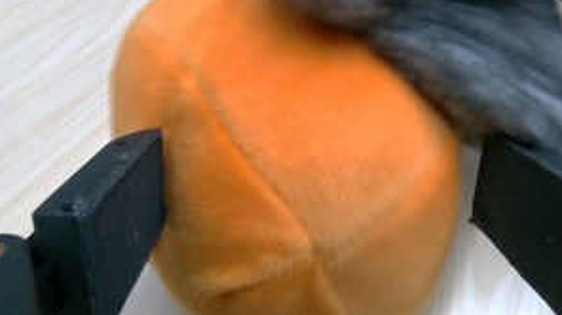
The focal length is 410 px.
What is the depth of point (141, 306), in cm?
17.2
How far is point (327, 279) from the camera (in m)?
0.092
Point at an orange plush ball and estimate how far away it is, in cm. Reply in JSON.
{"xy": [310, 150], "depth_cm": 9.3}
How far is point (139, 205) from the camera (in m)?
0.079
